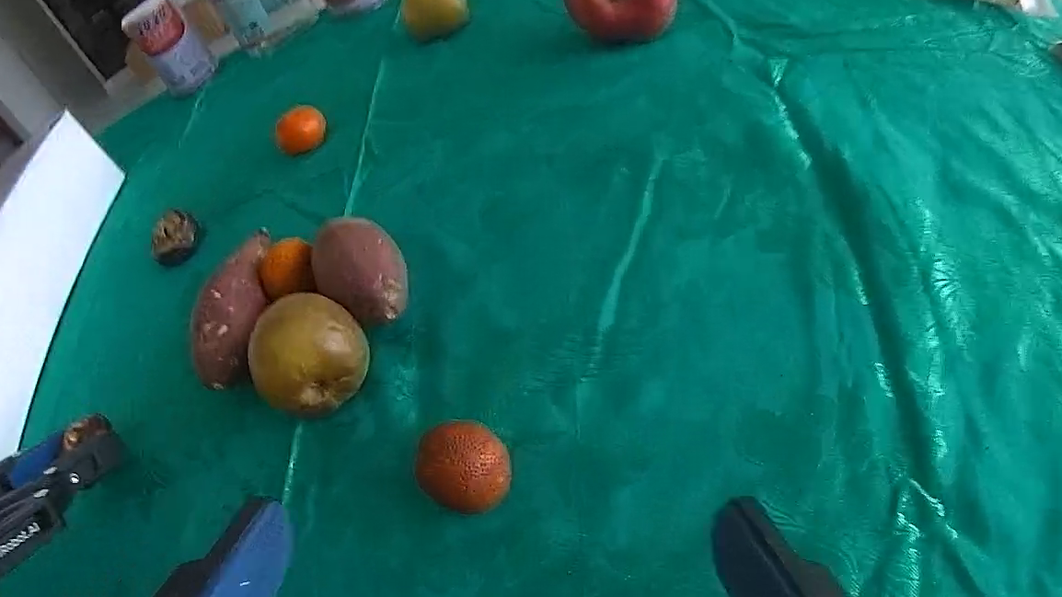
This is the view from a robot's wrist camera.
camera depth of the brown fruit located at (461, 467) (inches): 7
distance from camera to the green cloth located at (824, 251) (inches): 8
